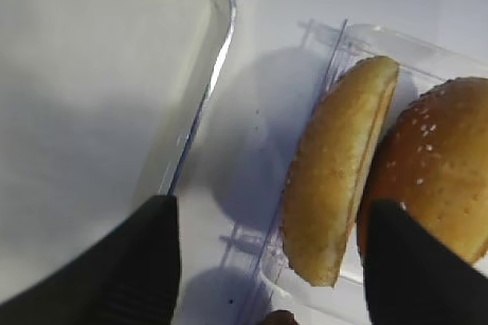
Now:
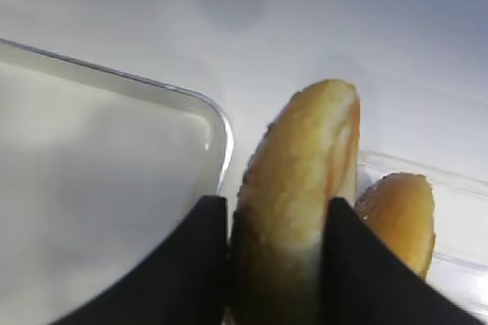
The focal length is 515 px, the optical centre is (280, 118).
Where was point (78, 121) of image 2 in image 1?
out of view
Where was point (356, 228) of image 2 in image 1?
on the gripper
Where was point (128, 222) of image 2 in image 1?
[106, 107]
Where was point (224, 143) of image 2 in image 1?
[227, 24]
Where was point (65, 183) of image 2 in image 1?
[32, 54]
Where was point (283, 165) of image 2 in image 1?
moved
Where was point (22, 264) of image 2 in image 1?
out of view
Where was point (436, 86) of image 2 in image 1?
out of view
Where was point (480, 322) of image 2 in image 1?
on the gripper
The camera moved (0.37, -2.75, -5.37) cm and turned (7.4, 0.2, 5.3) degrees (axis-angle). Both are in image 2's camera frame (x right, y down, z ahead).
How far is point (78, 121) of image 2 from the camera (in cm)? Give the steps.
In image 1: out of view, so can't triangulate
Depth by eye: about 33.2 cm
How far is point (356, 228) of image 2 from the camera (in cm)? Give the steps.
In image 1: it moves with the camera, so can't triangulate
Depth by eye: about 10.2 cm
